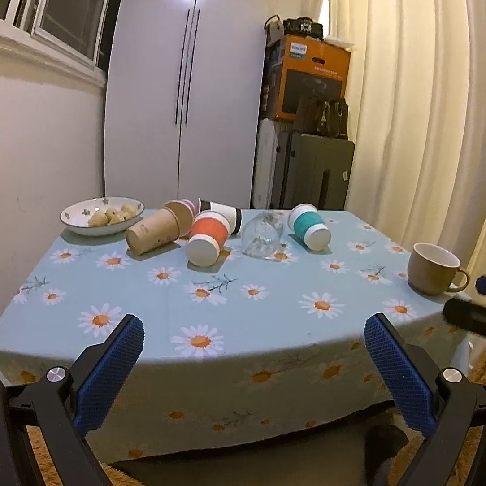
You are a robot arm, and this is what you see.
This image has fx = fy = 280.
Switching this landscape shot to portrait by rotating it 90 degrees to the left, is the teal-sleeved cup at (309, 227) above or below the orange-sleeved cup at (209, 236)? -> above
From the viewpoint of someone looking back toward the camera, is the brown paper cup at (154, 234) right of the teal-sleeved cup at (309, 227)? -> yes
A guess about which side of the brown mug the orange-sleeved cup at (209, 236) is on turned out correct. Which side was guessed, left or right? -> left
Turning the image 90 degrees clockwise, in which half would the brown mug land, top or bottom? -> bottom
